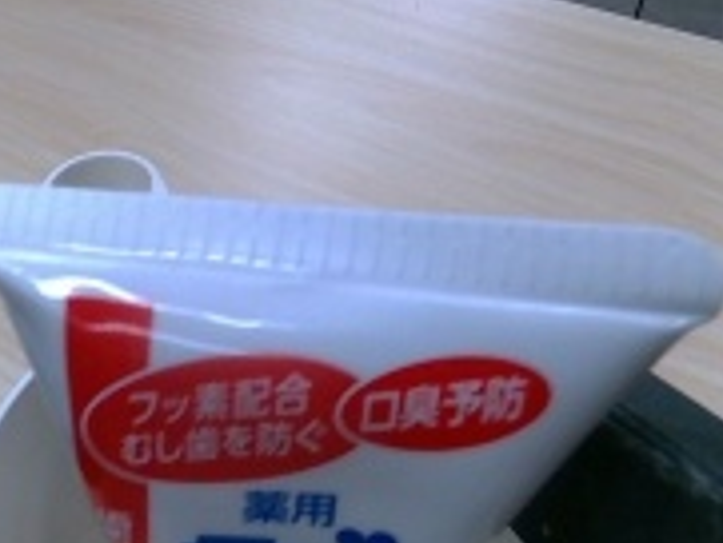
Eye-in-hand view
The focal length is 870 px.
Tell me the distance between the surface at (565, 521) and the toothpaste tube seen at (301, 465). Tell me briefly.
Looks like 3.2 cm.
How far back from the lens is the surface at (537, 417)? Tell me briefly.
The surface at (537, 417) sits about 6.4 cm away.
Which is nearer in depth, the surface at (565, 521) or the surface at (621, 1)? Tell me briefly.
The surface at (565, 521), by the look of it.
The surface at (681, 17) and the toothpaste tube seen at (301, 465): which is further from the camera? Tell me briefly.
It would be the surface at (681, 17).
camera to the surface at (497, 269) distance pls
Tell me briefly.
That's 7.3 cm.
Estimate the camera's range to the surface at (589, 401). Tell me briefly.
Its depth is about 6.2 cm.
